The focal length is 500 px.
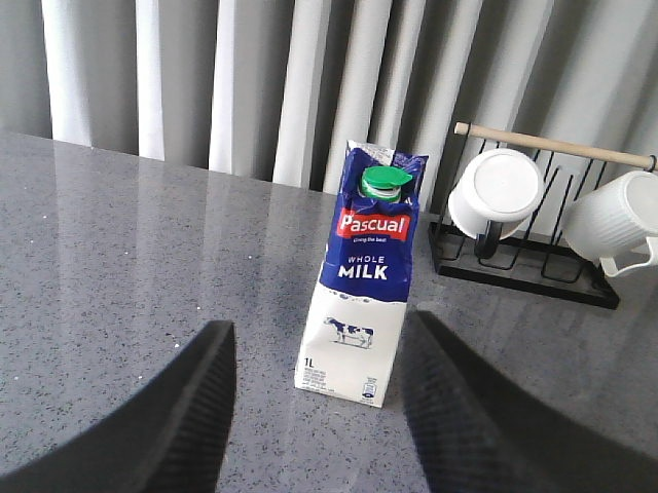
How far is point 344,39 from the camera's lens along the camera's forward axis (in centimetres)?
71.9

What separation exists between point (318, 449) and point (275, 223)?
14.12 inches

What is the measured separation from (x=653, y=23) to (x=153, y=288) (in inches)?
25.57

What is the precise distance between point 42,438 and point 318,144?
1.811ft

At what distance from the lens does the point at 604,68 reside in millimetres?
638

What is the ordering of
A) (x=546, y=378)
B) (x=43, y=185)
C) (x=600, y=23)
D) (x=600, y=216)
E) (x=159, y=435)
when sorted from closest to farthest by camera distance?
(x=159, y=435), (x=546, y=378), (x=600, y=216), (x=600, y=23), (x=43, y=185)

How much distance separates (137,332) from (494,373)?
0.42 metres

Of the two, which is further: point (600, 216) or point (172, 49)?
point (172, 49)

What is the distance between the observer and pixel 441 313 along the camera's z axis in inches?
21.84

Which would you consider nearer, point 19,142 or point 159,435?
point 159,435

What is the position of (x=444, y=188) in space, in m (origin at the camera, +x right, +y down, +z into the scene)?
(0.177, -0.054, 0.774)

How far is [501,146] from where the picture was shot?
65.7cm

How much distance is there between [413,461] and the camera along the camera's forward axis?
37.2 cm

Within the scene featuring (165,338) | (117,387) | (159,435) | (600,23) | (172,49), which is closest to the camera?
(159,435)

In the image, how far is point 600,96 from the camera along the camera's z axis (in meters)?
0.65

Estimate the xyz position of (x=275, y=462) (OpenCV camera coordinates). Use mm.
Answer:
(-38, 166, 352)

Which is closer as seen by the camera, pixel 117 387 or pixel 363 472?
pixel 363 472

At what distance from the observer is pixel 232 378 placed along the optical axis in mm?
109

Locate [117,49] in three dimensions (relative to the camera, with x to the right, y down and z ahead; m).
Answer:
(-0.320, -0.264, 0.769)

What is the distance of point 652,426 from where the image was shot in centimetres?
45.1

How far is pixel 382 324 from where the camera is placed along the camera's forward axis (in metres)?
0.38

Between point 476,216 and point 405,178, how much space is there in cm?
25.4

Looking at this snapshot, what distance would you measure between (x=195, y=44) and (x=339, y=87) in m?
0.22
